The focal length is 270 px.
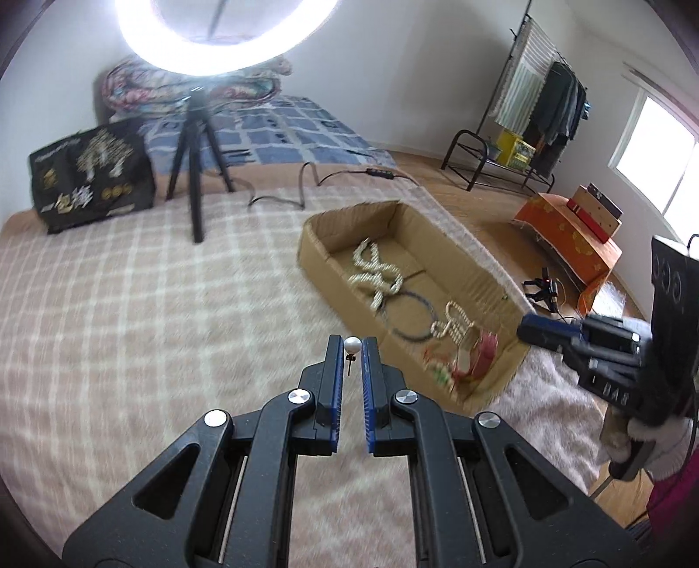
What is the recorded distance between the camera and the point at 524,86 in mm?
1271

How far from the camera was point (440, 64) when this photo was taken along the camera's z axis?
137.5 cm

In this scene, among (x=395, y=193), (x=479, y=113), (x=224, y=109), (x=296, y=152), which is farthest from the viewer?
(x=479, y=113)

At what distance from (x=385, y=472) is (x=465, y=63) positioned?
2273 mm

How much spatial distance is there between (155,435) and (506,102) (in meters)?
2.181

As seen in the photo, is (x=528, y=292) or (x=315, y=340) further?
(x=528, y=292)

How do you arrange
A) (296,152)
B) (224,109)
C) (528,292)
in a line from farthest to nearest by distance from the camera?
(528,292) → (224,109) → (296,152)

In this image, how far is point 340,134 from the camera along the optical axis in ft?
2.728

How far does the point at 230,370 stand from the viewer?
21.2 cm

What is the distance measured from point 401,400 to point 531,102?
7.707ft

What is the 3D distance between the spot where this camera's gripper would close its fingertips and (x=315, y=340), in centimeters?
13.4

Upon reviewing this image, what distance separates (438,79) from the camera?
147.7 centimetres

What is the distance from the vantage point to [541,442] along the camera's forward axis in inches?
8.52

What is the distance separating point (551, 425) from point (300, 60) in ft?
5.708

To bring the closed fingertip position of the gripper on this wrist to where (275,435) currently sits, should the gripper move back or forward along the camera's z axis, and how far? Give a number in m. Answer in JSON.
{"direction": "back", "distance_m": 0.070}

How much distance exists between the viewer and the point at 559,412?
0.810ft

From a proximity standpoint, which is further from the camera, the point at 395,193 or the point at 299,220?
the point at 395,193

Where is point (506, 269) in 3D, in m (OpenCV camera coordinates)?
(0.729, -0.028, 1.110)

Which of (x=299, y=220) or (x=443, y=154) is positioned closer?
(x=299, y=220)

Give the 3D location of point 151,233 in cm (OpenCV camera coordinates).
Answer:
(-27.4, -5.8, 29.5)

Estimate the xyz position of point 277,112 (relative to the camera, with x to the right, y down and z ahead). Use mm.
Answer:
(-287, -635, 889)

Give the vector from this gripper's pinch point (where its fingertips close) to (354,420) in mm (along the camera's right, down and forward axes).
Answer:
(4, 91, 79)

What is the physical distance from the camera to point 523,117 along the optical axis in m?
1.494

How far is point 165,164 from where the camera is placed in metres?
0.446

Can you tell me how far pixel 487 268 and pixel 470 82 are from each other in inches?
78.41

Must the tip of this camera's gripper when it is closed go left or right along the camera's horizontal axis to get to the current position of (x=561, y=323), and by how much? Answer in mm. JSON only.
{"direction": "right", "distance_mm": 164}

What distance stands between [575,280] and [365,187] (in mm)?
1539
